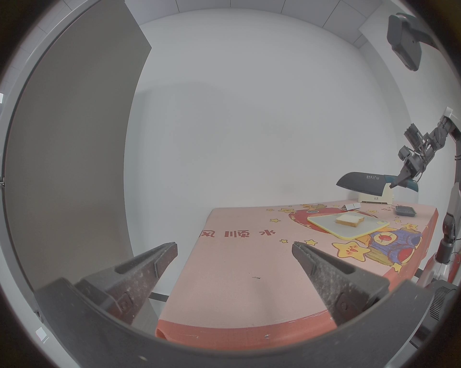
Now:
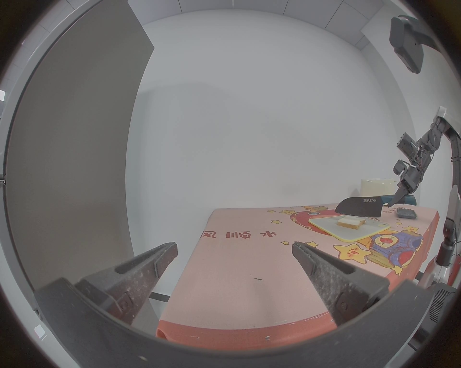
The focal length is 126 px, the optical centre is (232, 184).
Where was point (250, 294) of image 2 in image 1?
[249, 292]
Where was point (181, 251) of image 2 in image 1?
[180, 251]
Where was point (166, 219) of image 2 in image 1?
[165, 219]
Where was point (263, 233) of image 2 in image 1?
[262, 231]
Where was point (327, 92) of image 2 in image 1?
[325, 90]
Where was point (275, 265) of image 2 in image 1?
[274, 263]
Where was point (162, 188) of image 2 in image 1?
[160, 188]
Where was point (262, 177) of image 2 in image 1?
[260, 176]
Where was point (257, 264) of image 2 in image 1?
[256, 262]
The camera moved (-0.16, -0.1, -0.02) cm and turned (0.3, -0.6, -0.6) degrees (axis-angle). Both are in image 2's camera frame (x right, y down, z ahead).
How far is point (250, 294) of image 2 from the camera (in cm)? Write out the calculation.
Same point in image 1: (249, 292)
Lens distortion: too large to triangulate
Depth by eye: about 13.0 cm
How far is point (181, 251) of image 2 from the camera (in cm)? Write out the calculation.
Same point in image 1: (180, 251)
Lens distortion: too large to triangulate
Depth by eye: about 64.2 cm
